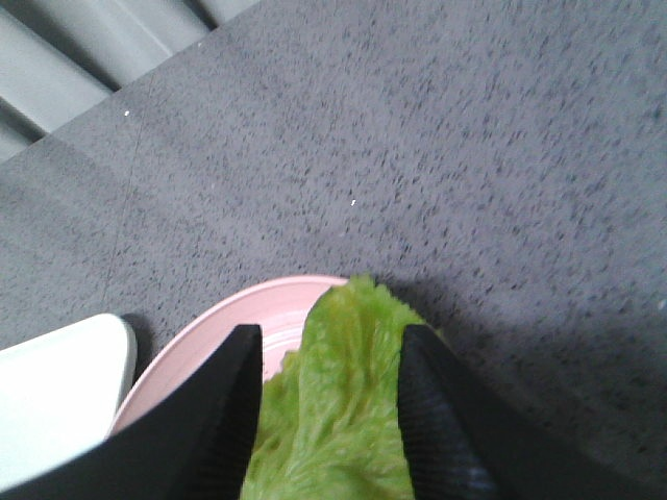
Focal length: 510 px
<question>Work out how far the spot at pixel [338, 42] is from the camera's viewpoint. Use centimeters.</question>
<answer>37.7 cm</answer>
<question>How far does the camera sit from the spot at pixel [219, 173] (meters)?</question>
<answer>0.371 m</answer>
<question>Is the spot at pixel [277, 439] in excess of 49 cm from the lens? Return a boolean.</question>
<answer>false</answer>
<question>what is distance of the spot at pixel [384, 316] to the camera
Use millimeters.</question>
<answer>202 mm</answer>
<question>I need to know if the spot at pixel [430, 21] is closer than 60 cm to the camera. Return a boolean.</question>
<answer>true</answer>
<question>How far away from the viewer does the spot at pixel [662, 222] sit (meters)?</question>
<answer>0.195 m</answer>
